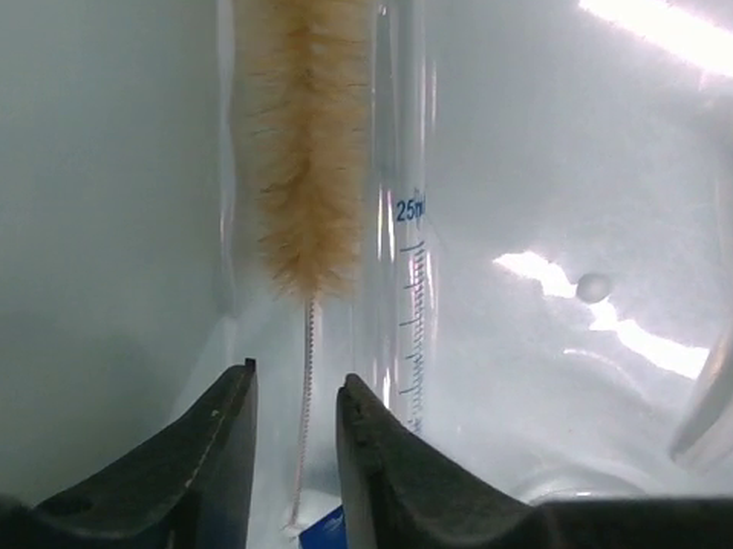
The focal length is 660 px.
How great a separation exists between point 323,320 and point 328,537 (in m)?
0.069

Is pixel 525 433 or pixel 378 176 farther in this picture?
pixel 525 433

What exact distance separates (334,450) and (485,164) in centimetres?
10.3

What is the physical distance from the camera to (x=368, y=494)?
8.7 cm

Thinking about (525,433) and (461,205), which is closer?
(461,205)

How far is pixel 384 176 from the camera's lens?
0.178m

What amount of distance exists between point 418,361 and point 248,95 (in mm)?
97

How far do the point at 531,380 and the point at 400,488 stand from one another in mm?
125

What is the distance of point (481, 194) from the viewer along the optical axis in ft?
0.582

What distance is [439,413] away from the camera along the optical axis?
20.7 cm

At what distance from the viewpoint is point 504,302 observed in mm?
189

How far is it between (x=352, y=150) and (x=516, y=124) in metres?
0.047

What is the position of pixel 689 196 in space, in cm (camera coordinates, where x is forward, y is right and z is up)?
(16.9, 7.8, 1.9)

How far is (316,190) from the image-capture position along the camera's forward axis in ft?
0.484

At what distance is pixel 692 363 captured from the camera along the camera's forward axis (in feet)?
0.611

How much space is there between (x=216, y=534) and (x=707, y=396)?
151 mm

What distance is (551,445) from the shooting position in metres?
0.206

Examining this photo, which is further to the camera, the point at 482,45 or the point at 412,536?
the point at 482,45

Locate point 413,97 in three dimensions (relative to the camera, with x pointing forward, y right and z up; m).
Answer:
(0.170, 0.011, 0.044)

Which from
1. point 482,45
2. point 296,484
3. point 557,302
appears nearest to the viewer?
point 482,45

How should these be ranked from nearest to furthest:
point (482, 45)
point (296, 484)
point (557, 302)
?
point (482, 45) < point (557, 302) < point (296, 484)

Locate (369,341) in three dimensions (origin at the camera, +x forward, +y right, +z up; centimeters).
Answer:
(19.8, 0.1, -2.0)

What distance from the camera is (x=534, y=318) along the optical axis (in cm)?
18.9
